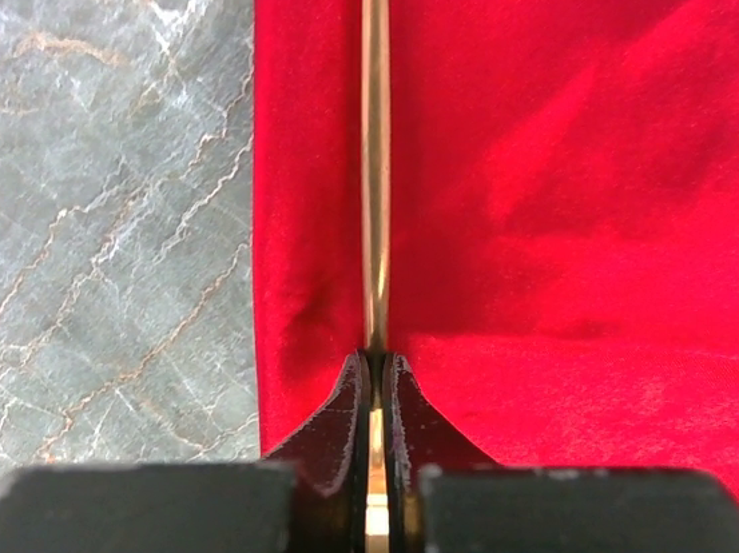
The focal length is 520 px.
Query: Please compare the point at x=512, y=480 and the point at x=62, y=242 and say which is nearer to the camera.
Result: It's the point at x=512, y=480.
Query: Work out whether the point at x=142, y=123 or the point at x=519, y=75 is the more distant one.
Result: The point at x=142, y=123, it's more distant.
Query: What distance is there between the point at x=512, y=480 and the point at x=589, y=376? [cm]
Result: About 12.2 cm.
